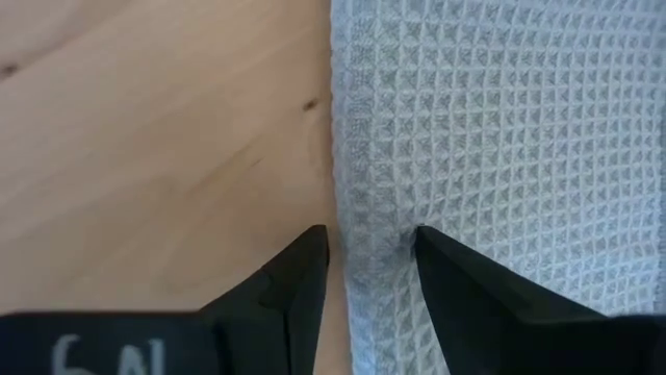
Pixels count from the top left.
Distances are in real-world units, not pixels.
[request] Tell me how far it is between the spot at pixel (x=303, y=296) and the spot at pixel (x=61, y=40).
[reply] 7.6cm
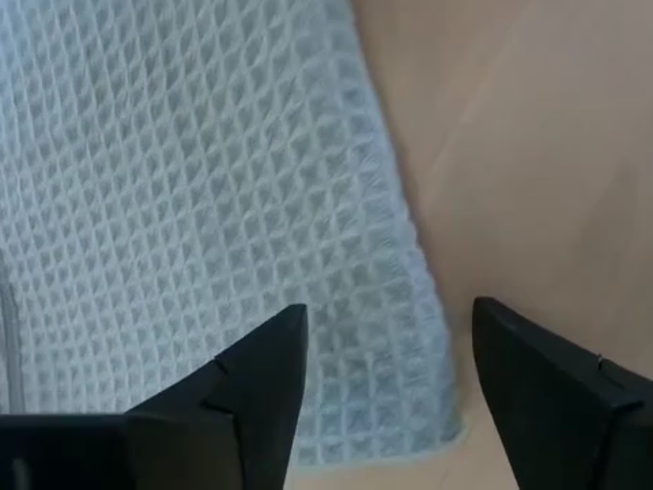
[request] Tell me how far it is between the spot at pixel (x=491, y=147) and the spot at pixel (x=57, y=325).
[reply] 16.2cm
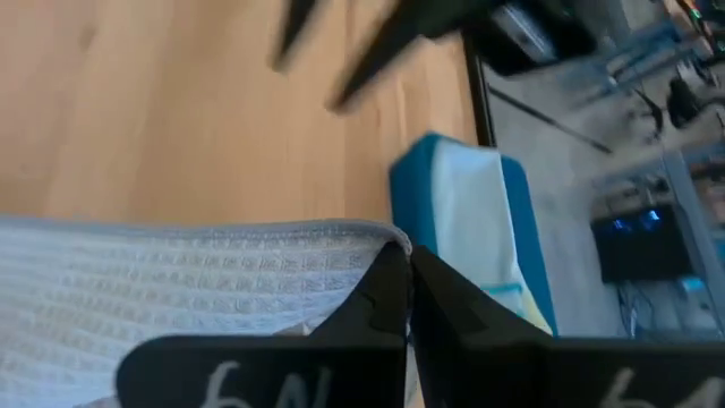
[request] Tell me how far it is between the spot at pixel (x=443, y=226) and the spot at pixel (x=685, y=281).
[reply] 275.0cm
